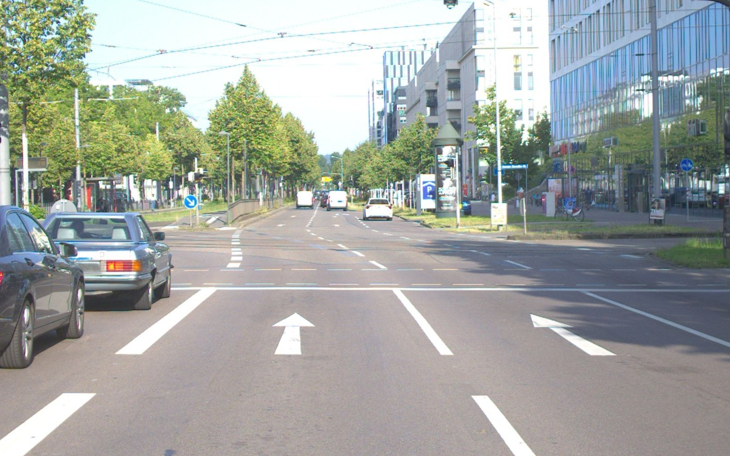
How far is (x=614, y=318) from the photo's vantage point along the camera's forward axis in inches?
760

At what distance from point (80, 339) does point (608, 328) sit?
613 centimetres

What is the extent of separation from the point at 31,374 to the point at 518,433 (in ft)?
16.4

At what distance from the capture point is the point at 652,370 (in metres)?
13.6

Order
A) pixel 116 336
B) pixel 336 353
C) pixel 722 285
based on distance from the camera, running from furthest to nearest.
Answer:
pixel 722 285 > pixel 116 336 > pixel 336 353

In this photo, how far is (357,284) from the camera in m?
26.1

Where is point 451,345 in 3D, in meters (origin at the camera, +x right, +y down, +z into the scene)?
(0.88, 1.19, 15.59)

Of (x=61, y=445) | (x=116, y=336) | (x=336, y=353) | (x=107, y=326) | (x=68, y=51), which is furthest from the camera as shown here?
(x=68, y=51)

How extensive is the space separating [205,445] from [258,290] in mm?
14949

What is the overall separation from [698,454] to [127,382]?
521cm

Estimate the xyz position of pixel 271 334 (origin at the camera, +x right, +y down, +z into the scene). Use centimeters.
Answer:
(-102, 116, 1682)

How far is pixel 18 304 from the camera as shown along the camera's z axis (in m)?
12.7

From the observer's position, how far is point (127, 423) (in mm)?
10296

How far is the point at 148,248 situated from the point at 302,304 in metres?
2.61

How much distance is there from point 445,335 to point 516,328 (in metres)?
1.38

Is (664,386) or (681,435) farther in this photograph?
(664,386)

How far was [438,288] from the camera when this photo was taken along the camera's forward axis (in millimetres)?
24908

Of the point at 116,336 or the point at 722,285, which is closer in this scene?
the point at 116,336

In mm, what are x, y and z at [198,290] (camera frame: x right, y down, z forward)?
(-2651, 982, 24442)

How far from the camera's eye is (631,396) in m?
11.7

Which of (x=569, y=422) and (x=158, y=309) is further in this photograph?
(x=158, y=309)

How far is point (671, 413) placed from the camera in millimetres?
10916

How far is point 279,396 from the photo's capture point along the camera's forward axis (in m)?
11.7
